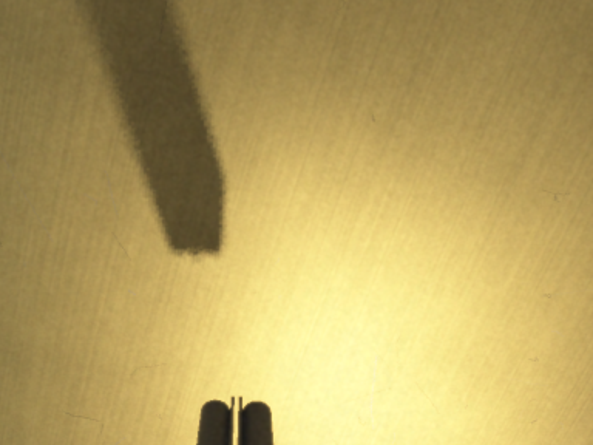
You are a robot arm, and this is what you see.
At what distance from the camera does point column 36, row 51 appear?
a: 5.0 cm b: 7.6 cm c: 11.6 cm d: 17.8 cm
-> c: 11.6 cm
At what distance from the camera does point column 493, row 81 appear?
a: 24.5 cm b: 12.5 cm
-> b: 12.5 cm
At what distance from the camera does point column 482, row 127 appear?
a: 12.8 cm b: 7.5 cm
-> a: 12.8 cm
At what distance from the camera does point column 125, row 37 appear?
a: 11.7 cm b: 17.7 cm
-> a: 11.7 cm
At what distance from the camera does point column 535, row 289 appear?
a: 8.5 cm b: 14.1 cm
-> b: 14.1 cm
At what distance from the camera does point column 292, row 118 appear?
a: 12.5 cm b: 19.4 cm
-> a: 12.5 cm
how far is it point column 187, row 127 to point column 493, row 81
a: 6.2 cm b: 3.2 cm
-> a: 6.2 cm
